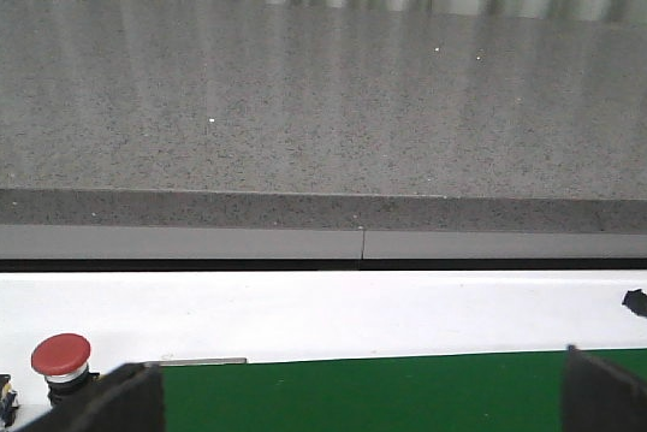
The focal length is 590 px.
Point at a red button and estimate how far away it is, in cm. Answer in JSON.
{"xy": [63, 354], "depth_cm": 41.2}
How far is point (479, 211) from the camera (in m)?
0.585
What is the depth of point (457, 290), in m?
0.613
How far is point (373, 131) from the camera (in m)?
0.673
